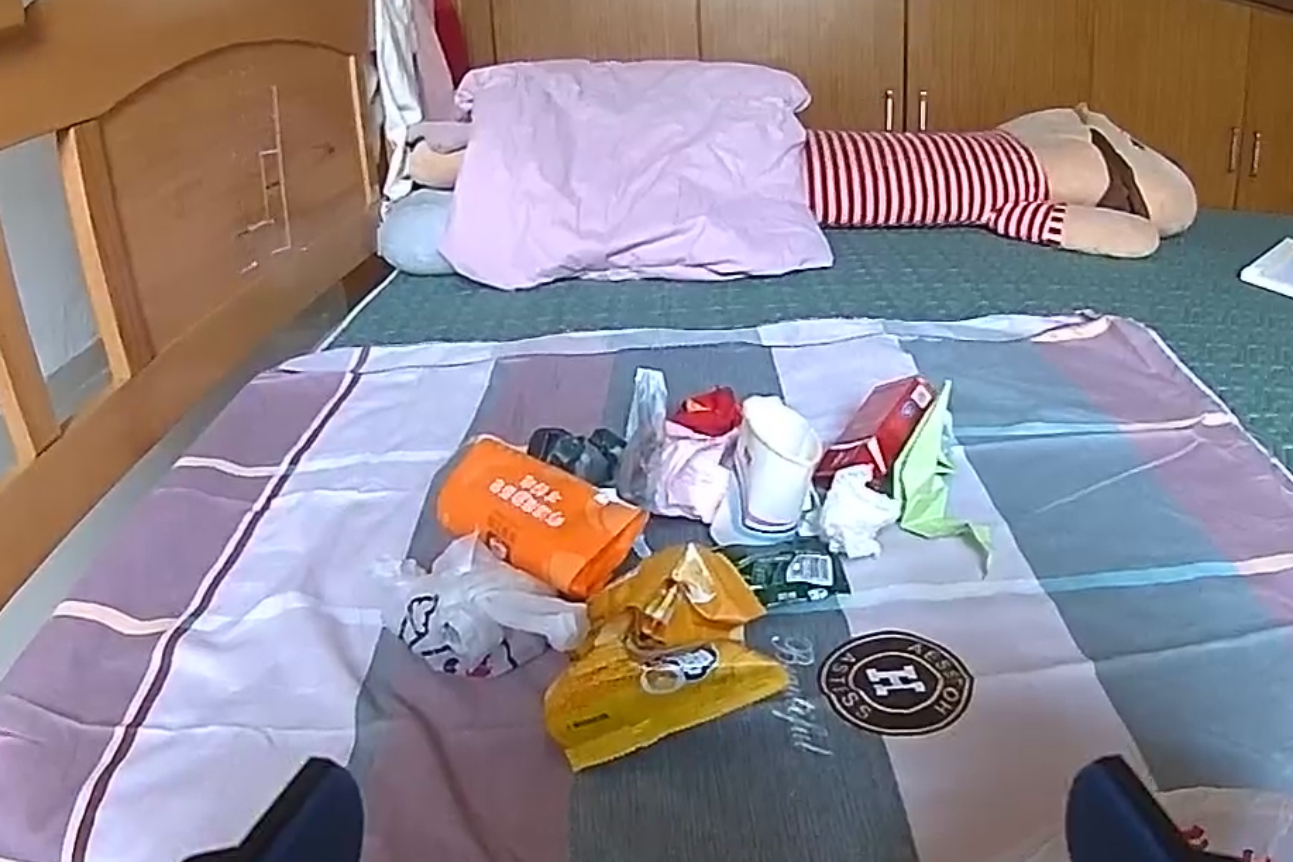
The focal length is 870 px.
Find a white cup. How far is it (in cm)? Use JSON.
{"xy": [776, 462], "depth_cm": 51.2}
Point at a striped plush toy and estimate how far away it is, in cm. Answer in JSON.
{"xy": [970, 179], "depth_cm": 121.0}
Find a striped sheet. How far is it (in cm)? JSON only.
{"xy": [1100, 535], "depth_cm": 56.2}
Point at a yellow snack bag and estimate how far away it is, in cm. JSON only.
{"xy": [654, 696], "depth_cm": 38.4}
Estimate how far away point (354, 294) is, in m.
1.085
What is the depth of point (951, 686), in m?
0.448
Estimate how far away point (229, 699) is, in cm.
43.9
